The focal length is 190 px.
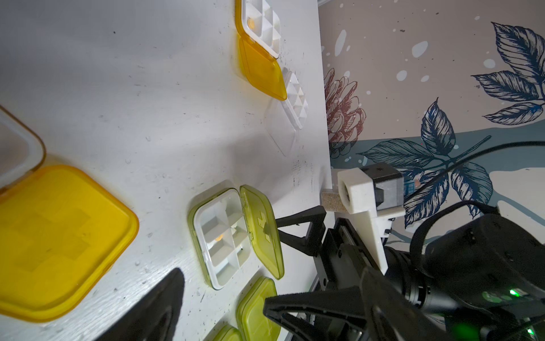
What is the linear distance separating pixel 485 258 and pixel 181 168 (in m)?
0.268

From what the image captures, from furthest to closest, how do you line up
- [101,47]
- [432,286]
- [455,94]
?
[455,94] > [432,286] > [101,47]

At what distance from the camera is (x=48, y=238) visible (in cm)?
11.9

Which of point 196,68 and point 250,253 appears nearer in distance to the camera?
point 196,68

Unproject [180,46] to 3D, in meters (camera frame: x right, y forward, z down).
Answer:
(-0.093, 0.196, -0.115)

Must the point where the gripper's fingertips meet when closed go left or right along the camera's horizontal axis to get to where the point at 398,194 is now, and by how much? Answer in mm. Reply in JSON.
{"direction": "right", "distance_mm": 106}

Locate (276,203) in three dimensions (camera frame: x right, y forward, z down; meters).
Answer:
(0.010, 0.343, 0.061)

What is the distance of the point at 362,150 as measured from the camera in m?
0.599

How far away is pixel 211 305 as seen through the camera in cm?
22.3

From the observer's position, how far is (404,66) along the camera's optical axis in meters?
0.495

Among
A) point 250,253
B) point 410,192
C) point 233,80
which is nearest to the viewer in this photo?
point 233,80

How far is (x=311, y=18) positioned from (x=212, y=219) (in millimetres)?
526

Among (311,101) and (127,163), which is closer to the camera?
(127,163)

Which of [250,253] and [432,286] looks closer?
[432,286]

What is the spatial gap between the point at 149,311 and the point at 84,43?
0.563 ft

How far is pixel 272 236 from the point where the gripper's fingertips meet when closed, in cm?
11.9

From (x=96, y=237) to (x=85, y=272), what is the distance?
0.022 meters

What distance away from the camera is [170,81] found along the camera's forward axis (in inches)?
7.35

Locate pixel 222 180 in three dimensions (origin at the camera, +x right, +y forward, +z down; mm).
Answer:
(-61, 240, 16)

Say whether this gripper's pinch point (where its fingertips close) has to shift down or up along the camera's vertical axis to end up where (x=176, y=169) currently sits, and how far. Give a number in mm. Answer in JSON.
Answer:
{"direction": "up", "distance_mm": 48}

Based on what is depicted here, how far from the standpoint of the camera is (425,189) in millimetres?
516

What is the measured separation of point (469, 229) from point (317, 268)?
15.4cm

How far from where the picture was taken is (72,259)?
12.7 centimetres

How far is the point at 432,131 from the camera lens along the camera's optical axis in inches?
19.00

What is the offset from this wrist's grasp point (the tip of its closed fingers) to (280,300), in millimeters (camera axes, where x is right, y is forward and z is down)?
(7, 56, 49)

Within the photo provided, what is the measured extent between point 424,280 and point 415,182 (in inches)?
16.59

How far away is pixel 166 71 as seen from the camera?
18.3 cm
